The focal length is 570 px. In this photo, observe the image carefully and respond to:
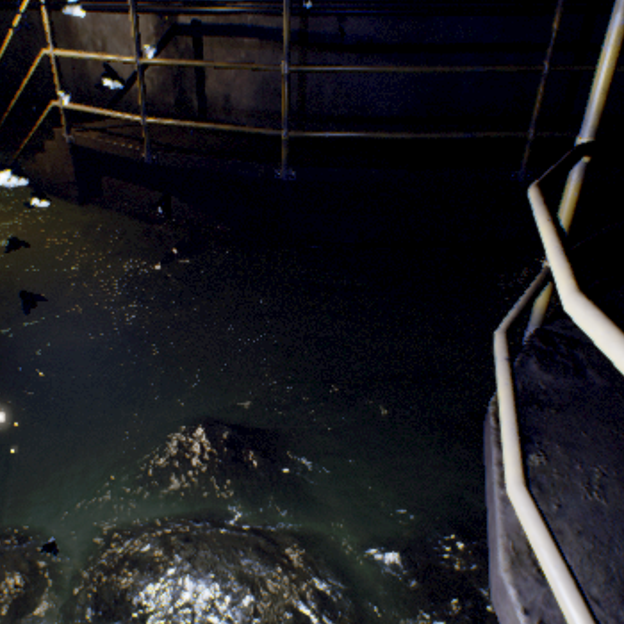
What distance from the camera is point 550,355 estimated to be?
7.38ft

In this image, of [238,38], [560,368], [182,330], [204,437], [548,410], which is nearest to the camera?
[548,410]

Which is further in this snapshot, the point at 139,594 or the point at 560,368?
the point at 560,368

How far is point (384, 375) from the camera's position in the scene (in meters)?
3.49

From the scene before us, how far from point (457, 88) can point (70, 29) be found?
496cm

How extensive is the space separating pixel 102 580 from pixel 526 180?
4.22 m

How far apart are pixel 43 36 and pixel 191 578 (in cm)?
802

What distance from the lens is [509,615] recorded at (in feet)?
4.34

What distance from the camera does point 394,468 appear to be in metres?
2.90

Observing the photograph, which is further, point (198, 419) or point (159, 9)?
point (159, 9)

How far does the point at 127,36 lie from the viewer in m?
6.62

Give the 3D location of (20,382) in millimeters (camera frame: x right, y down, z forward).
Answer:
(-1915, 466, 3558)

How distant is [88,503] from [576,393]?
7.03ft

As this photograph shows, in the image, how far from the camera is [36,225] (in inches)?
239

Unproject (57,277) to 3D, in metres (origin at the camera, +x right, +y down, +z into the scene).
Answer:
(-2.30, -0.30, 4.95)

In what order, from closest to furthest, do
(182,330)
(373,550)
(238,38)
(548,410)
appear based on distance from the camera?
(548,410), (373,550), (182,330), (238,38)

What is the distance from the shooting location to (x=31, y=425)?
10.5 ft

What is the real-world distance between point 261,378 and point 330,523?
53.3 inches

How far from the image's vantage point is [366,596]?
7.19ft

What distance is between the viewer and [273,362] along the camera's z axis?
390 centimetres

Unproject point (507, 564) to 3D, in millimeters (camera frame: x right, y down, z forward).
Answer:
(463, 612, 1397)

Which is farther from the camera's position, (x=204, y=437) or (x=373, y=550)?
(x=204, y=437)

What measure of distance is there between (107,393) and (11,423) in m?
0.62
